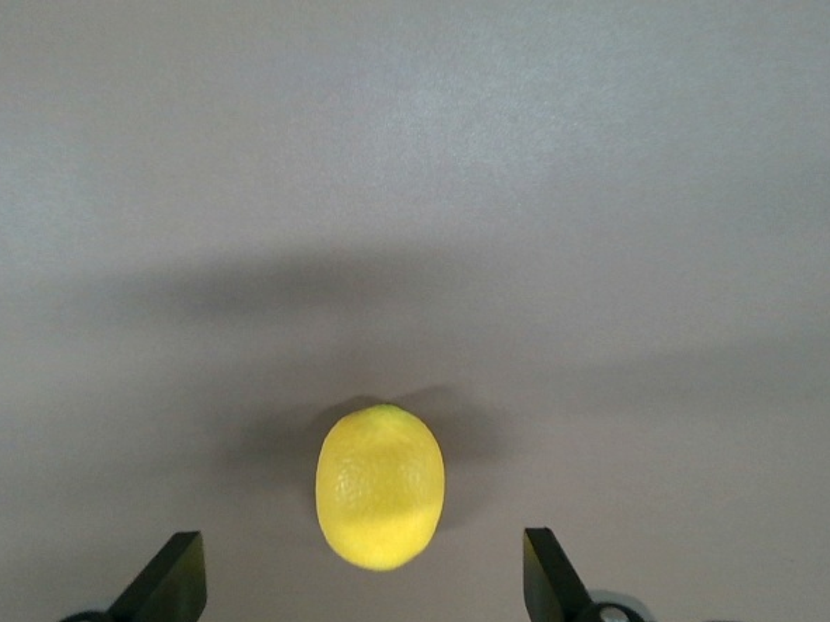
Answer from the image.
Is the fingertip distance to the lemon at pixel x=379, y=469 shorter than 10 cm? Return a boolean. true
